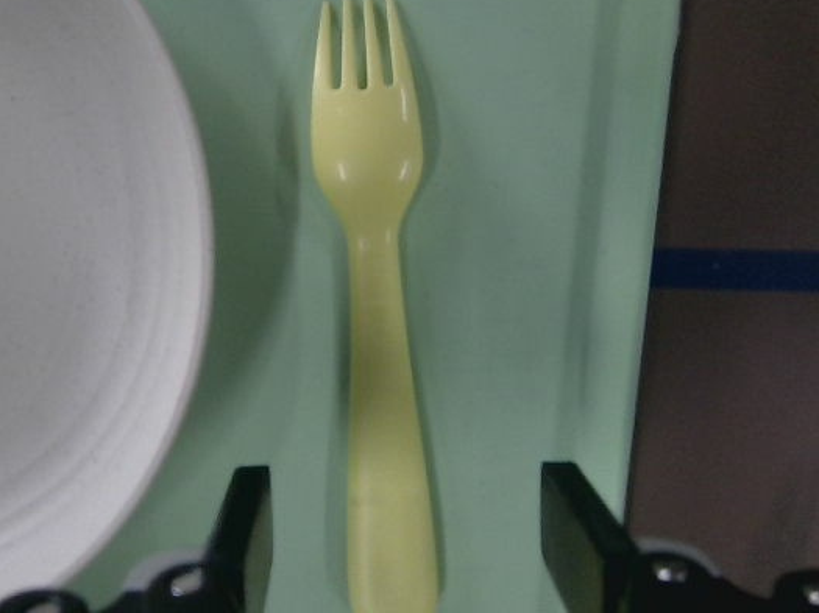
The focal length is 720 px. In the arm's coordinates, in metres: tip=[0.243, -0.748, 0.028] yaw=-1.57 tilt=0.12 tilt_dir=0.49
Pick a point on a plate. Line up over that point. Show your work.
Plate: pixel (30, 261)
Spot straight below the gripper: (404, 477)
Offset right in the picture ≈ -0.091 m
Offset up in the picture ≈ 0.055 m
Picture right, in the arm's axes = (cos(yaw), sin(yaw)) = (cos(-1.57), sin(-1.57)) = (0.001, -1.000)
Picture up, in the arm's axes = (-sin(yaw), cos(yaw)) = (1.000, 0.001)
Move = offset right × picture right + offset up × picture up = -0.091 × (0.001, -1.000) + 0.055 × (1.000, 0.001) = (0.055, 0.091) m
Target = tip + move = (0.243, -0.748) + (0.055, 0.091) = (0.298, -0.657) m
Distance to move = √(0.055² + 0.091²) = 0.106 m
Lined up to begin with (within 0.02 m)? 0.106 ≥ 0.02, so no
